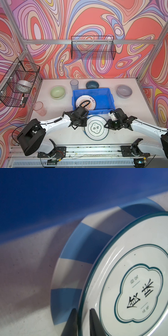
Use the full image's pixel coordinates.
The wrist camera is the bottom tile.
My fingers reach the striped plate @ (x=75, y=247) once I move 6 mm to the left, 49 mm up and 31 mm forward.
